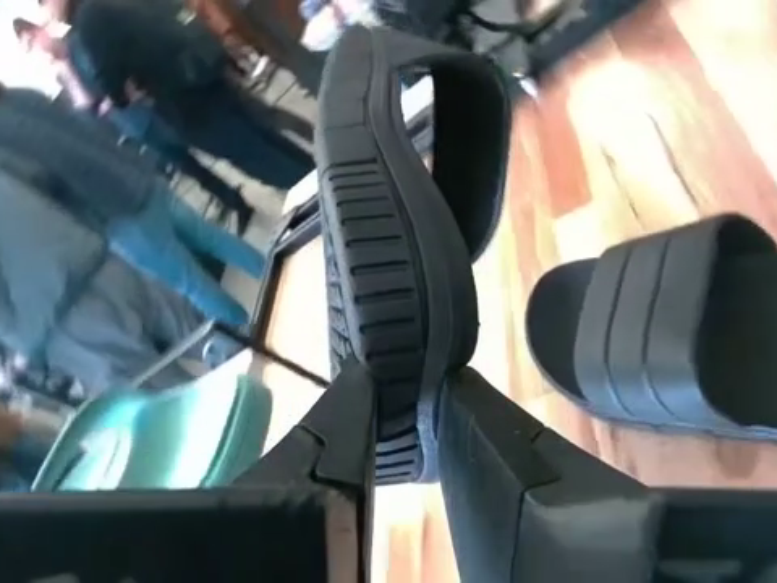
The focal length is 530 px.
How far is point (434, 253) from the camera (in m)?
0.111
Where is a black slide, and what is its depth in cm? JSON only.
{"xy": [703, 332], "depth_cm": 23.1}
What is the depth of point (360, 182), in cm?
12.0
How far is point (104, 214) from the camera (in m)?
1.901
